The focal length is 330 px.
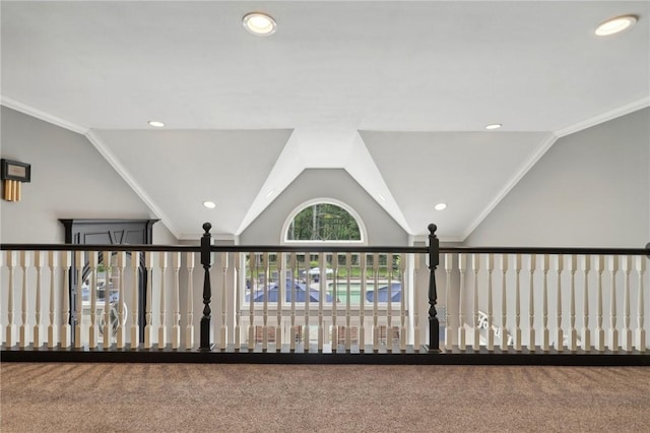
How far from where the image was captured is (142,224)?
497 centimetres

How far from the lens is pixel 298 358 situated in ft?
7.45

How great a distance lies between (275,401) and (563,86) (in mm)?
3112

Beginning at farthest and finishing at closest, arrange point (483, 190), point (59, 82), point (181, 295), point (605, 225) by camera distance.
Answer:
point (181, 295) → point (483, 190) → point (605, 225) → point (59, 82)

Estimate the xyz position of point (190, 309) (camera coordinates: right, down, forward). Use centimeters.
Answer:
(-98, 68, 238)

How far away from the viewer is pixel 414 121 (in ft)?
11.4

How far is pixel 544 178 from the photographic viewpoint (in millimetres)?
4148

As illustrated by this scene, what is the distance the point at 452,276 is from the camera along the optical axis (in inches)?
259

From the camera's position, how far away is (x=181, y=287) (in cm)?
635

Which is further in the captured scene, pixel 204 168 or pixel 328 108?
pixel 204 168

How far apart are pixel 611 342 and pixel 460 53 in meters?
2.32

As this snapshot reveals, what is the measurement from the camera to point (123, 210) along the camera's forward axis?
4625mm

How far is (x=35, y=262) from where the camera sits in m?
2.33

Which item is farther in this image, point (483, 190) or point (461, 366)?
point (483, 190)

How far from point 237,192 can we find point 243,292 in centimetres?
248

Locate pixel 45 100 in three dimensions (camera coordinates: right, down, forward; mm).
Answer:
(-2527, -1050, 2943)

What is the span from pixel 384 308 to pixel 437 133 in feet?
12.5

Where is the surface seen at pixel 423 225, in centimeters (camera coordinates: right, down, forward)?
(179, 16, 594)

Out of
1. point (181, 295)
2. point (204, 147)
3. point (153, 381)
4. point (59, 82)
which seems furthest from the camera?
point (181, 295)

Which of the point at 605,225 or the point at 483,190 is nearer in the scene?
the point at 605,225

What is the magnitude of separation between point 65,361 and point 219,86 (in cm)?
228

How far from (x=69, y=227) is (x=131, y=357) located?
2.15 m

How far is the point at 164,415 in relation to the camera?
168cm
